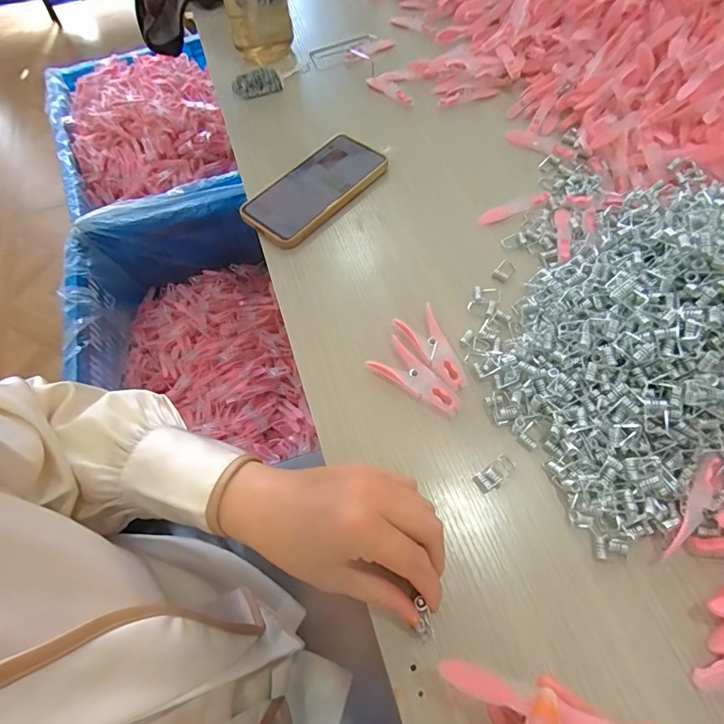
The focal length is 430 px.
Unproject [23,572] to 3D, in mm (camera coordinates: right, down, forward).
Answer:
(-155, 97, 199)

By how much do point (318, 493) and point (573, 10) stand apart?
2.084 feet

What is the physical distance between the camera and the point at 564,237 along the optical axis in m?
0.403

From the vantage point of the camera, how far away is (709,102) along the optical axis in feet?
1.417

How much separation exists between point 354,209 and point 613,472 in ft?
1.078

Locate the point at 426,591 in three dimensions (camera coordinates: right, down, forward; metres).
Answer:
(0.037, 0.132, 0.251)

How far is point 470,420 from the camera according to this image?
1.105ft

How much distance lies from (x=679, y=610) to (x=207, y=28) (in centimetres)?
88.5

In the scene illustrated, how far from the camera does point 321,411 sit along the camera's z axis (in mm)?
344

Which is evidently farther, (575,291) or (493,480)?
(575,291)

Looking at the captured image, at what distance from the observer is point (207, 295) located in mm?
1014

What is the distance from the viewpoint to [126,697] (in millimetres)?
198

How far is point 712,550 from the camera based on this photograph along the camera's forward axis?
281 millimetres

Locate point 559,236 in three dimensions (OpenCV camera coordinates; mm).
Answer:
(185, -118, 409)

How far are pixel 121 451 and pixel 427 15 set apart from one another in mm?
694

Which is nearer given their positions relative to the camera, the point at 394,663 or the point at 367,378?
the point at 394,663

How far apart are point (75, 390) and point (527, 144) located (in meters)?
0.500

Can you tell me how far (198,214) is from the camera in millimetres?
932

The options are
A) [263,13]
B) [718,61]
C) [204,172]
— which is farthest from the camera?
[204,172]

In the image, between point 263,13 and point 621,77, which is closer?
point 621,77

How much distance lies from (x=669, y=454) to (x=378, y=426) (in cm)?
20.6

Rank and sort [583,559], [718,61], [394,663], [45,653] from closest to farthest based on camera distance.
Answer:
[45,653]
[394,663]
[583,559]
[718,61]

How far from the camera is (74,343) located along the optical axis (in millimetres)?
782
